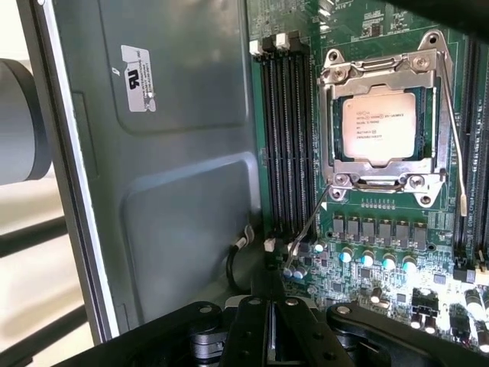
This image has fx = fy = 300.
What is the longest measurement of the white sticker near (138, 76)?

Approximately 3.0 centimeters.

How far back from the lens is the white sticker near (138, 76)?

Approximately 14.8 centimeters.

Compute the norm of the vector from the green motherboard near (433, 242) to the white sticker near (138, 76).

Approximately 20.3 centimeters.

